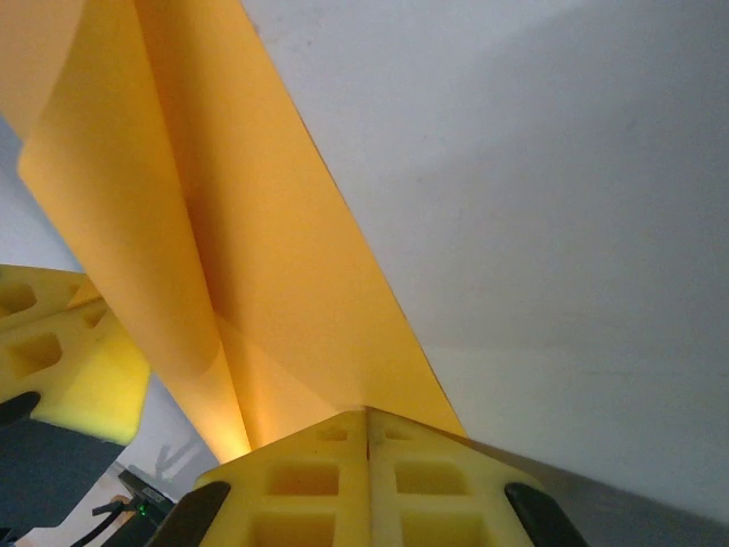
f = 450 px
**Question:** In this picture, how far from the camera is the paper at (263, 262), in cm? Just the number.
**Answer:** 8.3

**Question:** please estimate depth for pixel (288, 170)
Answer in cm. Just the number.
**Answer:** 6.6

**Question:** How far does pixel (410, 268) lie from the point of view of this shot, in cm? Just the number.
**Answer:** 6.4

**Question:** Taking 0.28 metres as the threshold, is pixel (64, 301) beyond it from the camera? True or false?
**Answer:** False.

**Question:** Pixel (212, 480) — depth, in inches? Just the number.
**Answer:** 2.5

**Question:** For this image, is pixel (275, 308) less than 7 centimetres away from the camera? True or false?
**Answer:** False.

